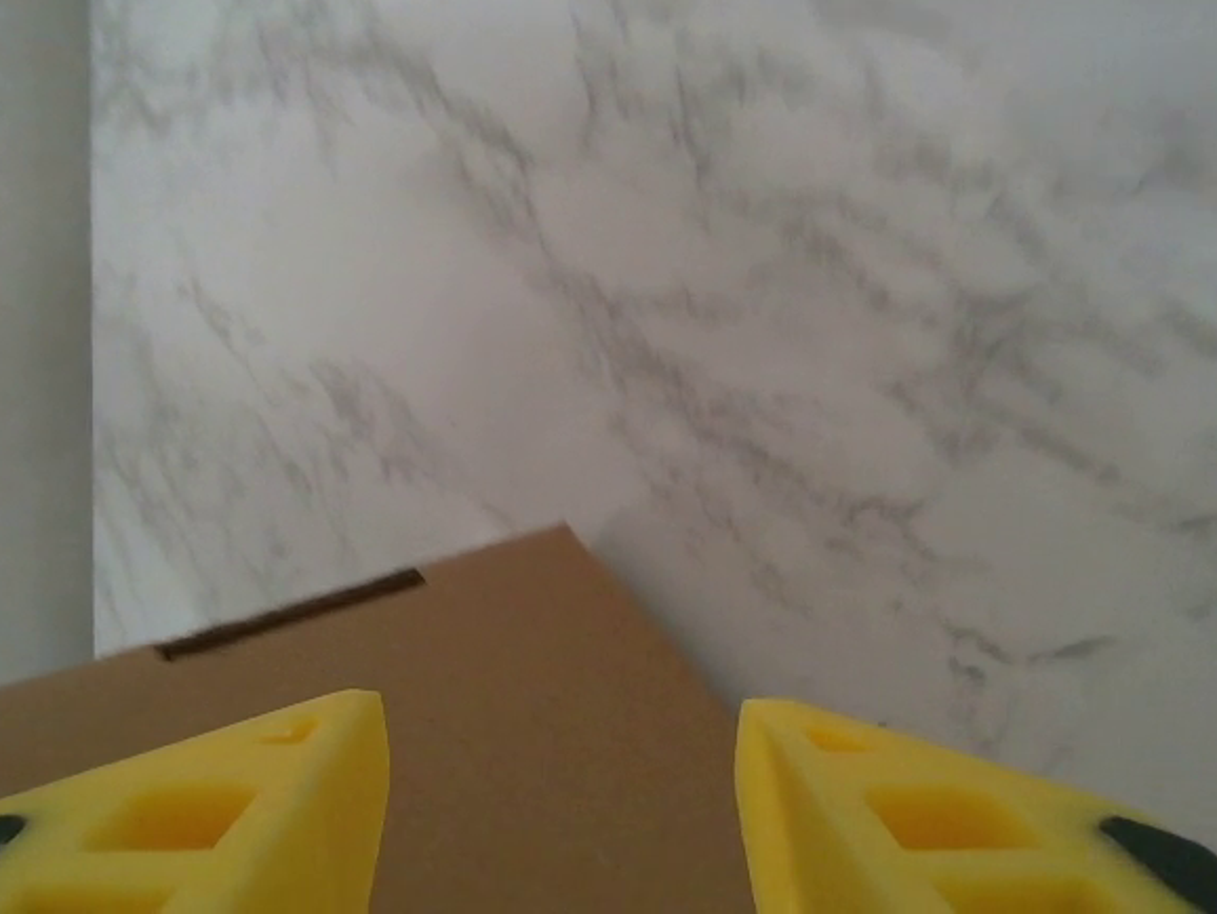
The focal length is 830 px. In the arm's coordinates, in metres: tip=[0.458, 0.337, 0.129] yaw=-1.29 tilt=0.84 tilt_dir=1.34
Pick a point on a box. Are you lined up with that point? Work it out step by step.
Box: at (611, 729)
Where the gripper would land if it went straight down: (931, 570)
Gap right in the image ~ -0.039 m
Gap up in the image ~ -0.027 m
Image right, in the arm's axes = (cos(yaw), sin(yaw)) = (cos(-1.29), sin(-1.29)) = (0.277, -0.961)
Image up, in the arm's axes = (-sin(yaw), cos(yaw)) = (0.961, 0.277)
Move = gap right * image right + gap up * image up = -0.039 * (0.277, -0.961) + (-0.027) * (0.961, 0.277) = (-0.037, 0.030) m
Target = tip + move = (0.458, 0.337) + (-0.037, 0.030) = (0.421, 0.367) m
Distance to move = sqrt((-0.037)**2 + 0.030**2) = 0.048 m
Lined up (within 0.02 m)? 0.048 >= 0.02, so no
